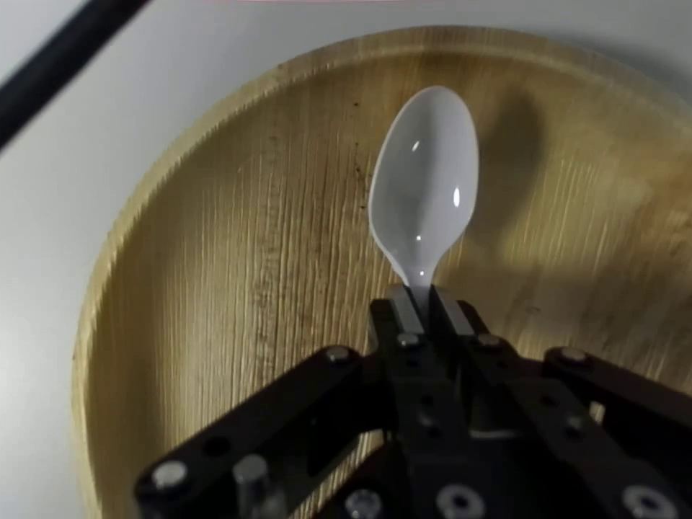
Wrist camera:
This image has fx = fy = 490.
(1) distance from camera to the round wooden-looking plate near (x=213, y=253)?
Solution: 19.4 cm
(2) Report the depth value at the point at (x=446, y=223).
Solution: 16.9 cm
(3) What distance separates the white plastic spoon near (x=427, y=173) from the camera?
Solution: 16.9 cm
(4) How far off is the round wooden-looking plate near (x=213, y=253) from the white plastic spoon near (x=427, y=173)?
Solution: 8.8 cm
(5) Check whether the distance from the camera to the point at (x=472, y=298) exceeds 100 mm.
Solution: yes
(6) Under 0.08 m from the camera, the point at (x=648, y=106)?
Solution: no
